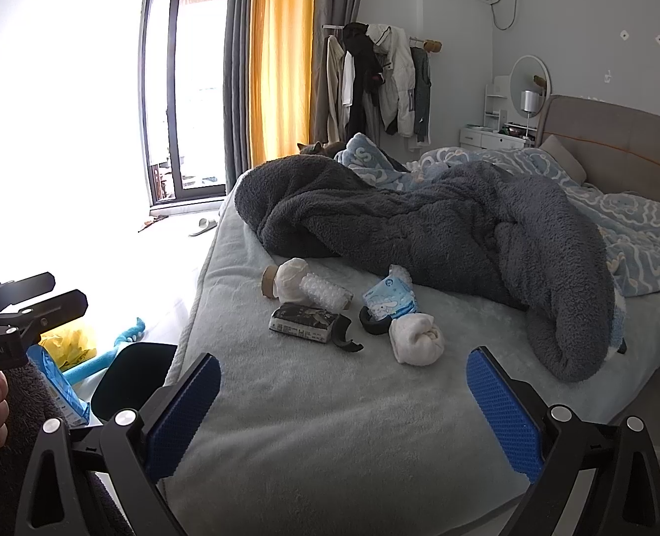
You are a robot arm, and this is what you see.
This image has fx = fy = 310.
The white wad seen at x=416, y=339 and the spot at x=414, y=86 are 2131 millimetres apart.
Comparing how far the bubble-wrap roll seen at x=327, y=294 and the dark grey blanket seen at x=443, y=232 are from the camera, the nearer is the bubble-wrap roll.
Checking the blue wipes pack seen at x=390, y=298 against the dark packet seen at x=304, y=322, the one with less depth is the dark packet.
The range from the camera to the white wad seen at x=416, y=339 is 314 millimetres.
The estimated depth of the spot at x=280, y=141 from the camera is 2016 millimetres.
